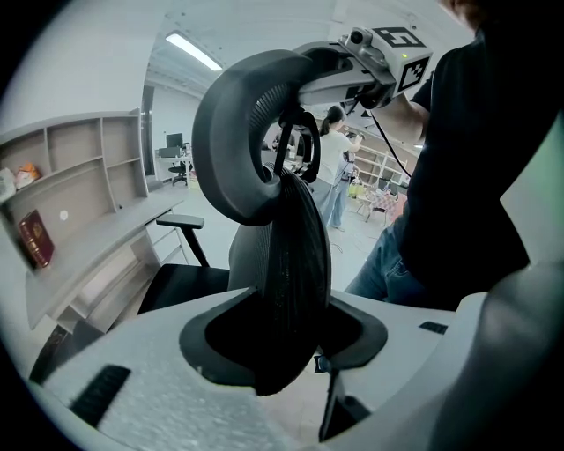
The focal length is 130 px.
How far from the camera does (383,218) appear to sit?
115.11 inches

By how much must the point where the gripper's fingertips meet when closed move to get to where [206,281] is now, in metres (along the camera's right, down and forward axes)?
(-0.396, 0.250, 0.488)

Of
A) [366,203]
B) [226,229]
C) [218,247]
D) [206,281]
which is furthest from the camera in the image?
[366,203]

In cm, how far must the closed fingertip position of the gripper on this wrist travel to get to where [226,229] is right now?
187.4

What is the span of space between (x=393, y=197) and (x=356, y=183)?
5.535 ft

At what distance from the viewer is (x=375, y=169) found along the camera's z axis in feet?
14.190

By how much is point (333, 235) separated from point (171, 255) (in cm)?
204.2

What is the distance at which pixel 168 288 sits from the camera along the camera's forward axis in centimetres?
52.4

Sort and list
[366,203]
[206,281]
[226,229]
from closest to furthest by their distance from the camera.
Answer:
1. [206,281]
2. [226,229]
3. [366,203]

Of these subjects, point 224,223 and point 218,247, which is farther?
point 224,223

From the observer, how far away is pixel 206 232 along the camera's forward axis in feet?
5.464

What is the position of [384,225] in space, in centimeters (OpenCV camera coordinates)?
(248.3, 5.7, 275.4)

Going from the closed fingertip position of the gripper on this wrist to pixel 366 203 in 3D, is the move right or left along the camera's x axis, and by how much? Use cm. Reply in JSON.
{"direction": "right", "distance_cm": 191.6}

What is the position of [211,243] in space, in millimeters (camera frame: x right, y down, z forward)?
(-877, 258, 1518)

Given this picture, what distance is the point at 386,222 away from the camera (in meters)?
2.737

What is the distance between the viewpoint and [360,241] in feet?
6.583

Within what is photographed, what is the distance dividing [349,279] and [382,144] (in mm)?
5377

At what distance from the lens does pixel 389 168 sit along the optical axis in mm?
4123

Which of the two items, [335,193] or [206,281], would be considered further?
[335,193]

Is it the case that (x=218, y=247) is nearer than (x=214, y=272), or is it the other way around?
(x=214, y=272)

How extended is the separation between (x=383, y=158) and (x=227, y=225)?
226.04 inches

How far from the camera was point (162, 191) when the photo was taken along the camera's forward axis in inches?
100.76

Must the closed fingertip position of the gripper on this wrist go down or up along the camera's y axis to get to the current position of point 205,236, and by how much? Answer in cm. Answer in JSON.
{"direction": "down", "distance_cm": 12.8}

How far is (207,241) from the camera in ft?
5.017

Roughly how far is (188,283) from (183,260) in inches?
18.51

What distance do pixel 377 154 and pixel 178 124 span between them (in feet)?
22.352

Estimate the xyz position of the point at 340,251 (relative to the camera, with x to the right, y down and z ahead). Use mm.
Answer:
(801, 396, 1713)
